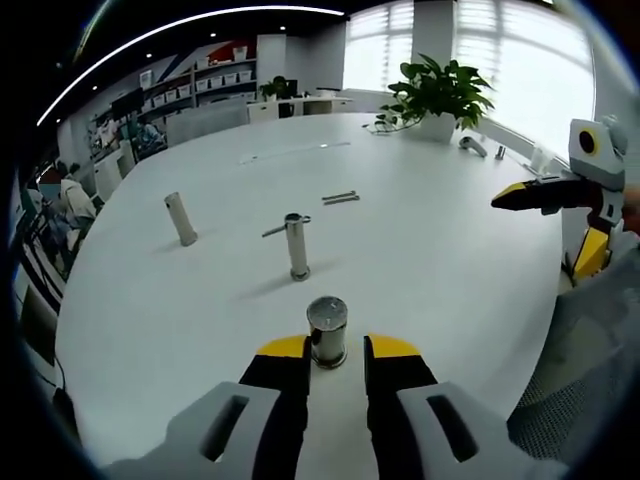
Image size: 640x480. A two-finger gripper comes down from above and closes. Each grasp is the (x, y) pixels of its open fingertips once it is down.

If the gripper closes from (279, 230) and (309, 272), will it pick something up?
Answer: Yes

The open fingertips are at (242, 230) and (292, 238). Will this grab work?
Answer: No

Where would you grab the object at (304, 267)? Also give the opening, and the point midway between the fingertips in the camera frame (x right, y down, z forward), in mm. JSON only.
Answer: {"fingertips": [[262, 246], [323, 250]], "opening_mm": 51, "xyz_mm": [-34, 3, 171]}

